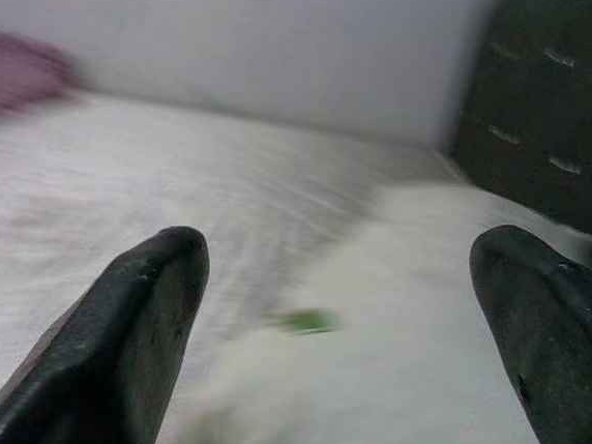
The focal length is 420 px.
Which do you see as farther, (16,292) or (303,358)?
(16,292)

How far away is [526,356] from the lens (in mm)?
76

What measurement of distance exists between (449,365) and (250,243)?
35.9cm

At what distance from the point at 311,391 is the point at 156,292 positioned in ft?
0.594

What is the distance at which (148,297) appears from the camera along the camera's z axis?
69mm

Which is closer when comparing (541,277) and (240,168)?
(541,277)

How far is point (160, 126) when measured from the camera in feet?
2.769

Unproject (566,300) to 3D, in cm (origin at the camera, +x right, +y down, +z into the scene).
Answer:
(4.4, 1.3, 6.6)

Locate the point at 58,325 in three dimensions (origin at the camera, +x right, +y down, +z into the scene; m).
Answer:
(-0.035, 0.015, 0.064)

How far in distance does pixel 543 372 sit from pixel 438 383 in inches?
6.49

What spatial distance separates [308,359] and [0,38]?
1.002 m

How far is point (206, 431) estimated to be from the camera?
9.45 inches

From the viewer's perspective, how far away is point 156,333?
0.237ft

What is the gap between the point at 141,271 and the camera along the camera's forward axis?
72mm

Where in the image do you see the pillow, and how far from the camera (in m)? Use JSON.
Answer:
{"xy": [413, 328], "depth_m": 0.249}

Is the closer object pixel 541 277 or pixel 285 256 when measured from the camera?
pixel 541 277

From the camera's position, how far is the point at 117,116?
86.4cm

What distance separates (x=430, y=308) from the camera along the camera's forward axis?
0.849ft
